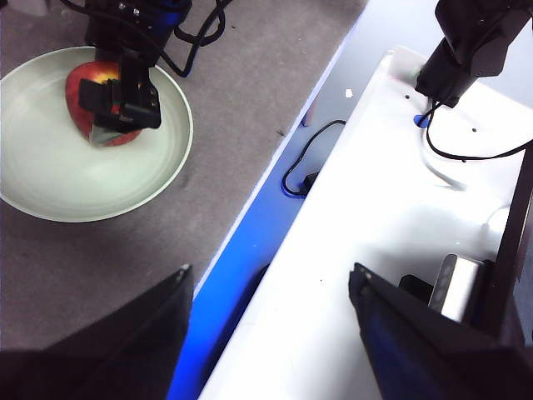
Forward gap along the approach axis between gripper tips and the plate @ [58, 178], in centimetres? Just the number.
22.8
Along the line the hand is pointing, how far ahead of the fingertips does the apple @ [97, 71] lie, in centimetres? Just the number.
24.9
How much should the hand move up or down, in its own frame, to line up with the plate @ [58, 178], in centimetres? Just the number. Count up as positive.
-3.4
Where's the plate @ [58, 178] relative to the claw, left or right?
left
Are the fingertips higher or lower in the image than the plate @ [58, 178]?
lower
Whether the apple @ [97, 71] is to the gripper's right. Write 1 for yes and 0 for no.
0
